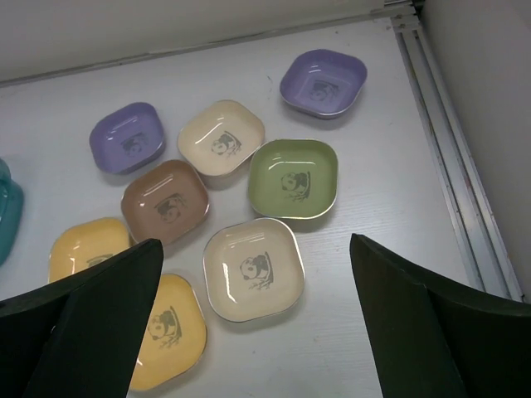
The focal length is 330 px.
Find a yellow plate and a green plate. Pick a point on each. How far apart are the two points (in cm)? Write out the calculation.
Yellow plate: at (85, 245), depth ≈ 57.1 cm
Green plate: at (294, 172), depth ≈ 56.2 cm
Gap in the image plane ≈ 38.6 cm
Depth gap = 57.1 − 56.2 = 0.9 cm
Total distance = √(gap in the image plane² + depth gap²) = √(38.6² + 0.9²) = 38.6 cm
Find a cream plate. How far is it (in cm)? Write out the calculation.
Location: (251, 259)
Opposite edges: (207, 282), (300, 257)
Size in the image = √((300 − 207)² + (282 − 257)²) = 96 px
Physical size ≈ 14.7 cm
Depth = focal length × physical size ÷ size in the image = 330 × 14.7 ÷ 96 = 50.5 cm
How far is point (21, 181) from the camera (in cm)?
66.6
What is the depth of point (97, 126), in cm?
64.4
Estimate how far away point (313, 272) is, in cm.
49.4
